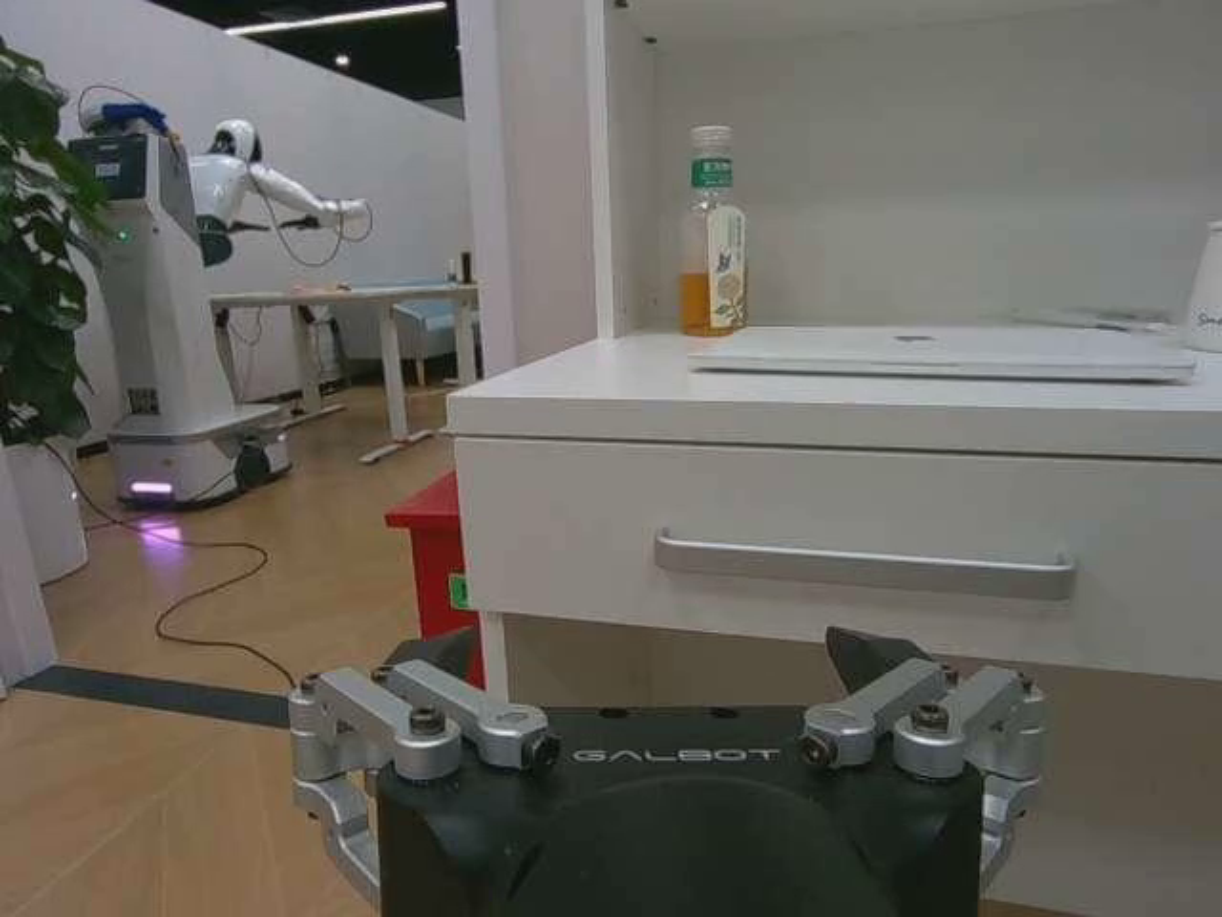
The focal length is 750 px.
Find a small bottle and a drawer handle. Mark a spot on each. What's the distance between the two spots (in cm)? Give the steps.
Small bottle: pixel (715, 224), depth ≈ 68.6 cm
Drawer handle: pixel (799, 564), depth ≈ 39.0 cm
Gap in the image plane ≈ 27.3 cm
Depth gap = 68.6 − 39.0 = 29.6 cm
Total distance = √(gap in the image plane² + depth gap²) = √(27.3² + 29.6²) = 40.3 cm
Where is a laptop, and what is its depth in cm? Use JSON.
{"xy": [799, 354], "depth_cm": 48.9}
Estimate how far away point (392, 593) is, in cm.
183.9
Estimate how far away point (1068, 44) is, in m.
0.754
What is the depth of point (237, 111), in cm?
389.8
